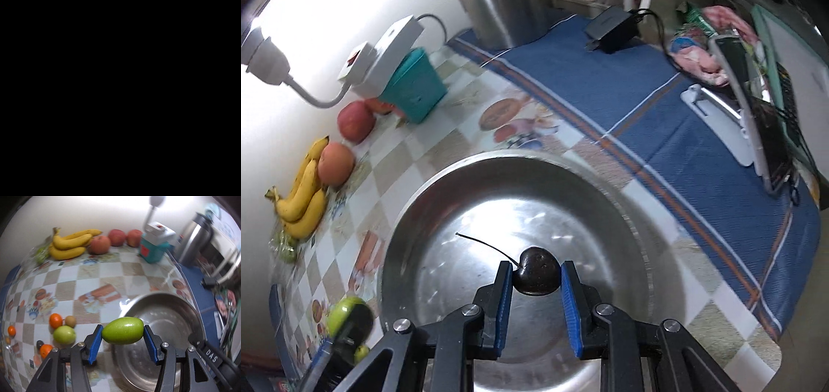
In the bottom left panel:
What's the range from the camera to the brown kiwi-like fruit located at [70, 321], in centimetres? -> 17 centimetres
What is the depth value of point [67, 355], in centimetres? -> 6 centimetres
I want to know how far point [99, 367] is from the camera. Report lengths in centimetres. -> 15 centimetres
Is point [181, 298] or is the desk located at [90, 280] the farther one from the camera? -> the desk located at [90, 280]
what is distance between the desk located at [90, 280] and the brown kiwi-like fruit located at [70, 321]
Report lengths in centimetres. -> 12 centimetres
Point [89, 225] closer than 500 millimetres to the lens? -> yes
